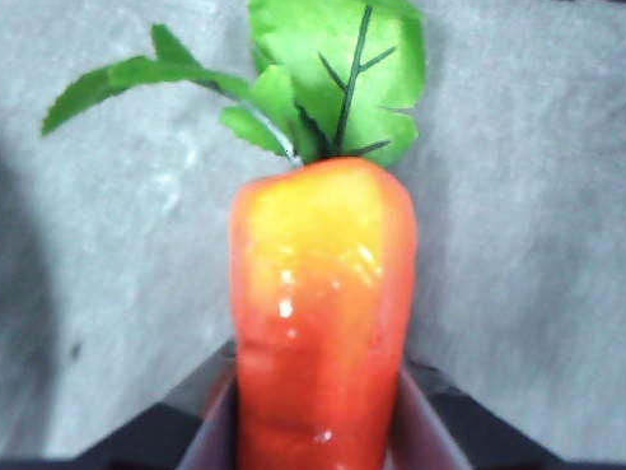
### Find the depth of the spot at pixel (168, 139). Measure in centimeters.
15.2

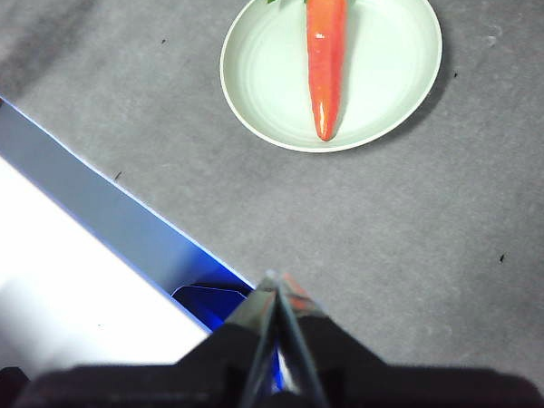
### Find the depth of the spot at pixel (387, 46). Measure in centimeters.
38.0

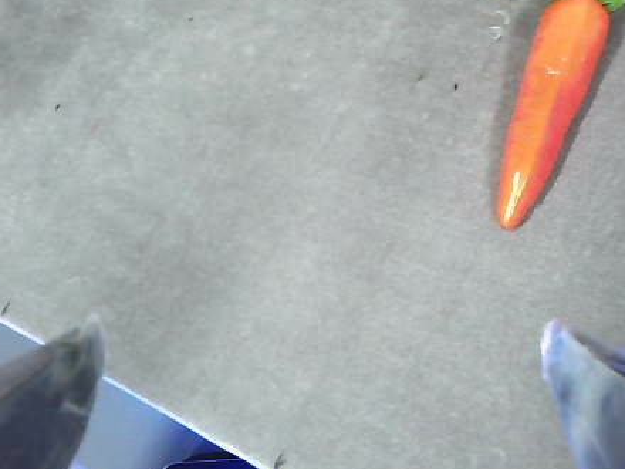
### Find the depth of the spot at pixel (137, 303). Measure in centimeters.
40.8

